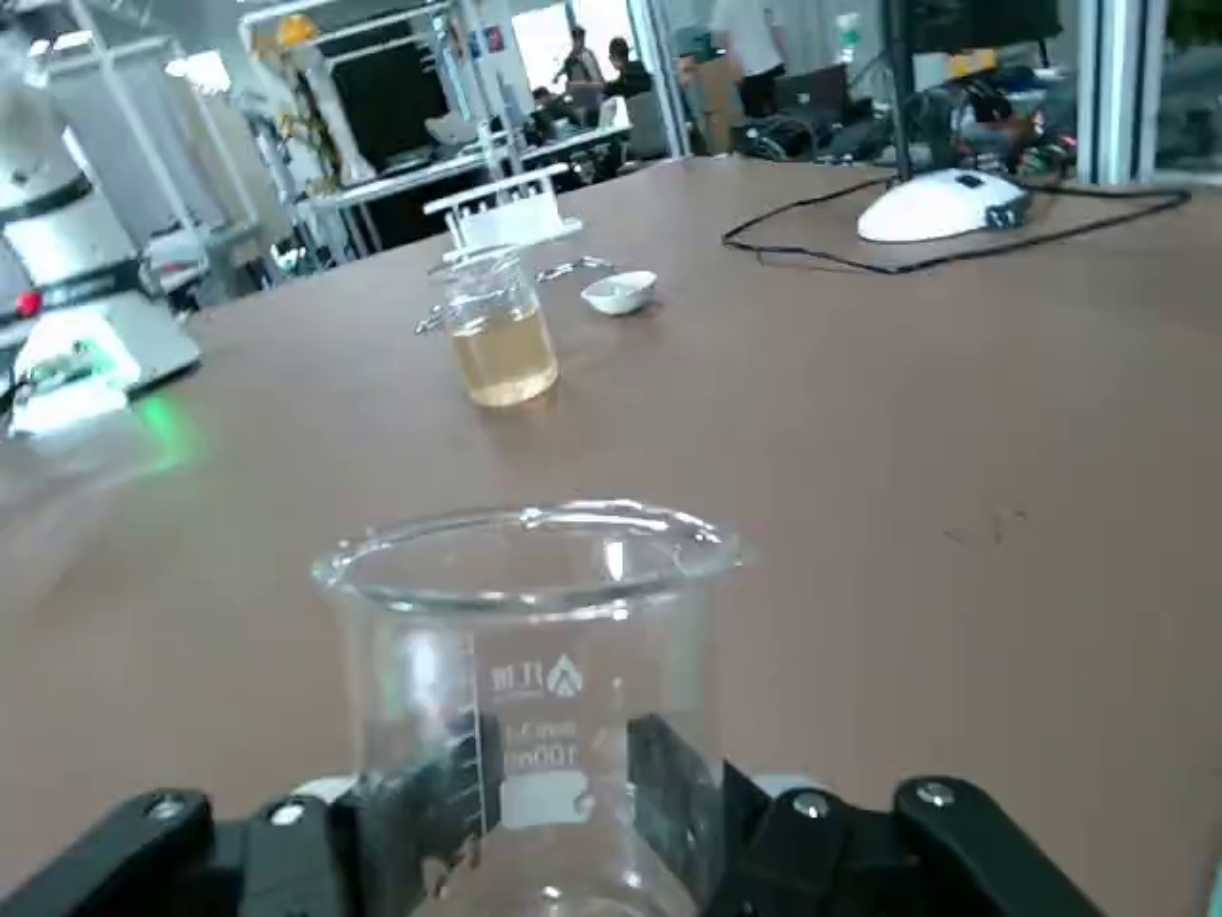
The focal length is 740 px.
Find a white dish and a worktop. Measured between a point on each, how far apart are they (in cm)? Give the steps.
White dish: pixel (621, 291), depth ≈ 67.1 cm
Worktop: pixel (919, 478), depth ≈ 32.2 cm
Offset across the image ≈ 20.5 cm
Depth offset = 67.1 - 32.2 = 34.9 cm
Total distance = √(offset across the image² + depth offset²) = √(20.5² + 34.9²) = 40.5 cm
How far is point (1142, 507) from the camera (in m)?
0.268
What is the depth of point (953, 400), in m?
0.376
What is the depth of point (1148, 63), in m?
0.568
